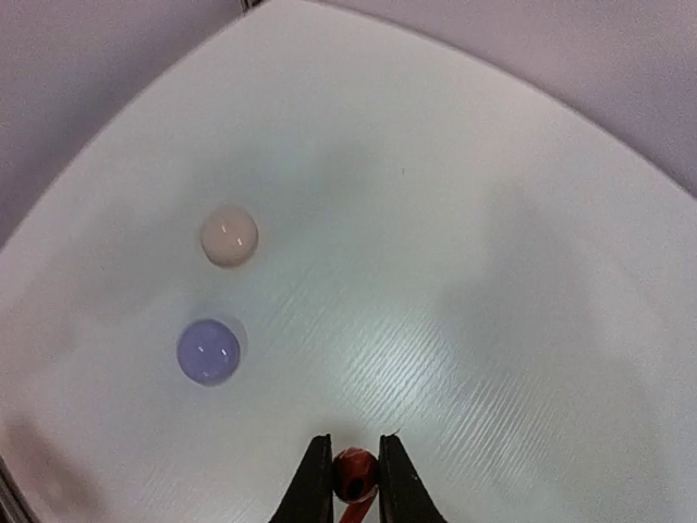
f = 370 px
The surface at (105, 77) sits 40 centimetres from the camera.
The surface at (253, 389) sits 26 centimetres from the camera.
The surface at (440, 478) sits 23 centimetres from the camera.
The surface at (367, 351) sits 27 centimetres from the camera.
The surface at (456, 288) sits 28 centimetres from the camera.
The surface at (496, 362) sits 26 centimetres from the camera.
